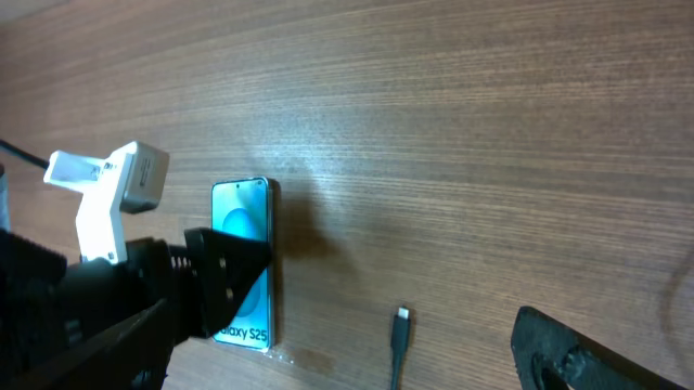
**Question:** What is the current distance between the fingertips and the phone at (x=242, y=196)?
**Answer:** Looks like 239 mm.

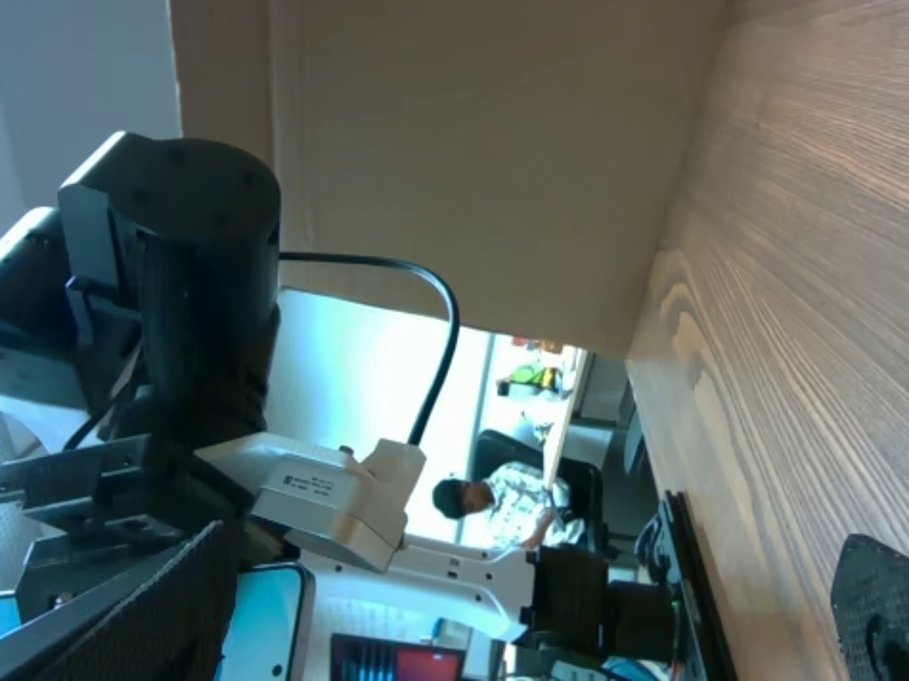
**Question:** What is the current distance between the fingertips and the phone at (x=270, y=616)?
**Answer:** Looks like 168 mm.

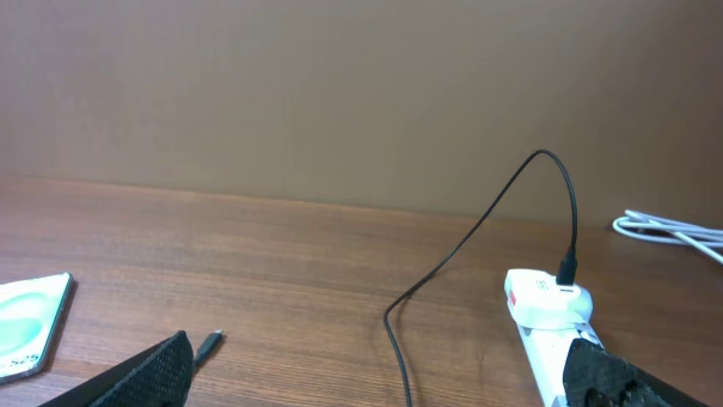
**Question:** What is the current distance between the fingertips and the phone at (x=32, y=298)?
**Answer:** Looks like 448 mm.

